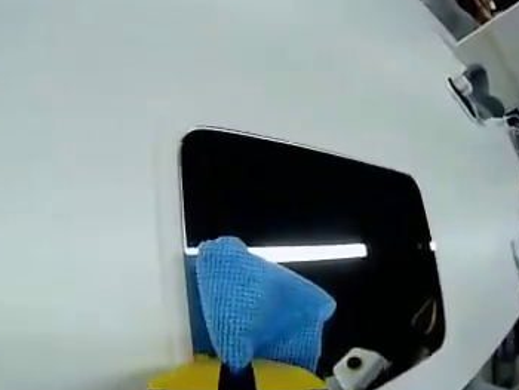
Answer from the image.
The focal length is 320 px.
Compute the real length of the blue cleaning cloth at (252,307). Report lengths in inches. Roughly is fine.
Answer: 3
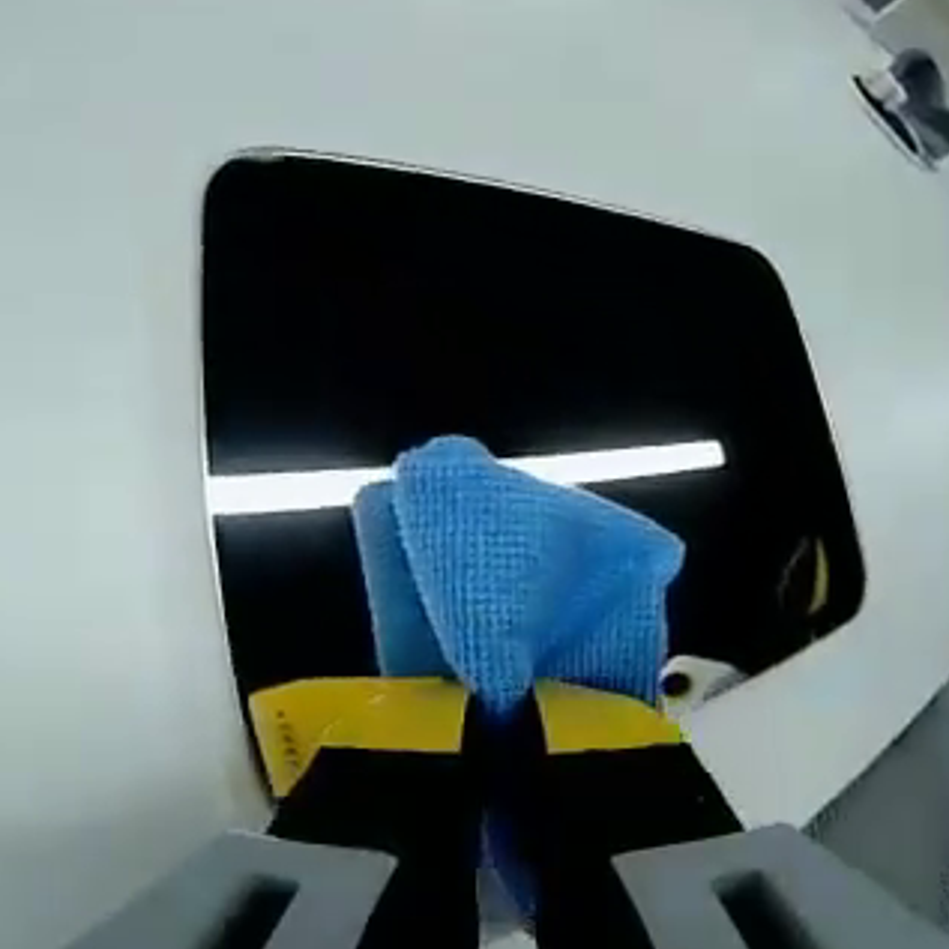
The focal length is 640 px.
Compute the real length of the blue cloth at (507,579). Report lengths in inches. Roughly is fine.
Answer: 3
